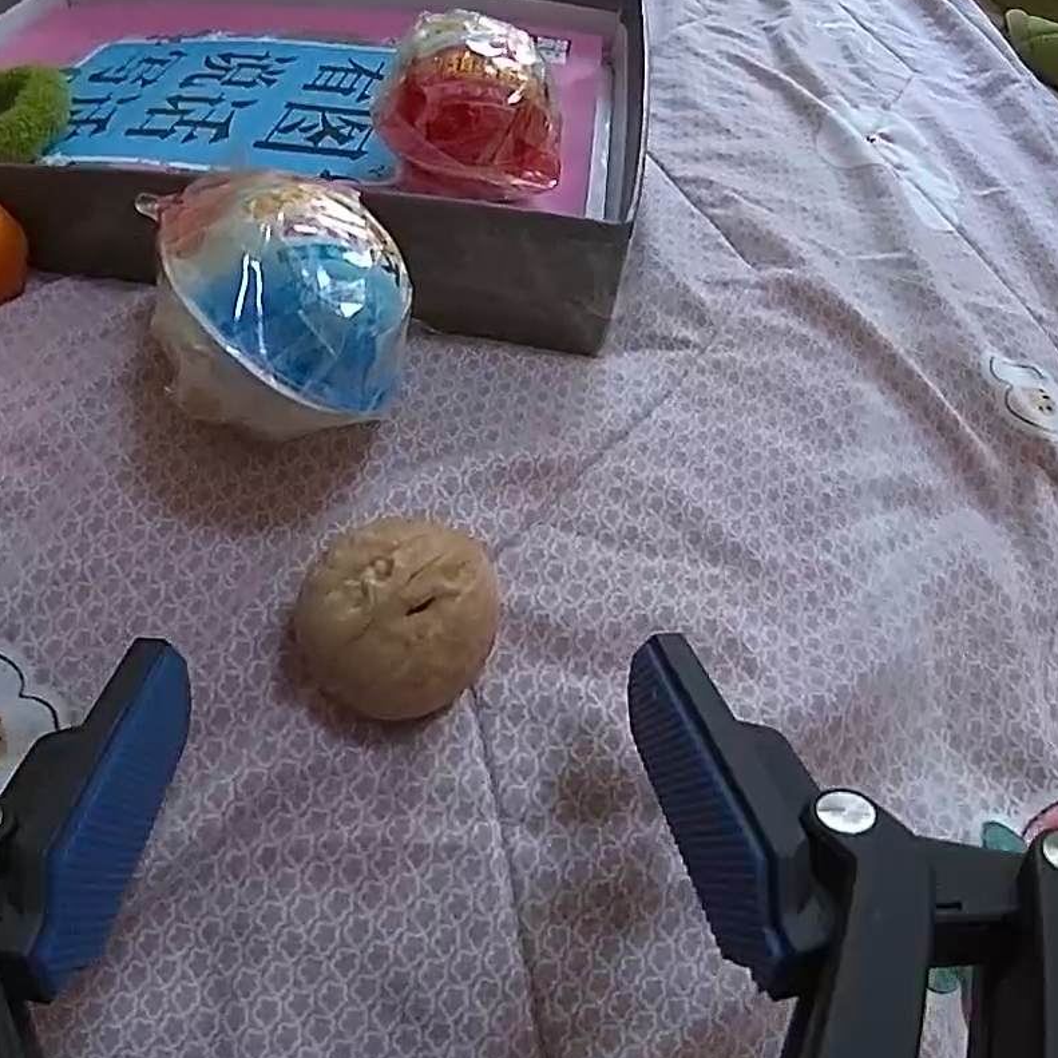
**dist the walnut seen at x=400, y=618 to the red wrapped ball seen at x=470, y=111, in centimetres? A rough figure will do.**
About 14 cm.

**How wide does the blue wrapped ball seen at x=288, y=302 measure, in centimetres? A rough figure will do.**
About 5 cm.

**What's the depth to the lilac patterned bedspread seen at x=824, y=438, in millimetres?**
About 179 mm.

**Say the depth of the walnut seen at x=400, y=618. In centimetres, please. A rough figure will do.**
About 12 cm.

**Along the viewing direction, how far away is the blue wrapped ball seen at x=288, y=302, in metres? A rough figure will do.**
About 0.14 m.

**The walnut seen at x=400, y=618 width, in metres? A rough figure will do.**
About 0.03 m.

